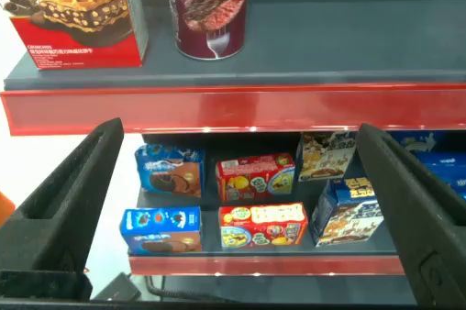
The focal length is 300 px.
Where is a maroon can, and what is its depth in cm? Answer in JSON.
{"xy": [208, 1], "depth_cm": 22.3}
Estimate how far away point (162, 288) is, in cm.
87.9
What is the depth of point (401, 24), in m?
0.295
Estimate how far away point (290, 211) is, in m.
0.502
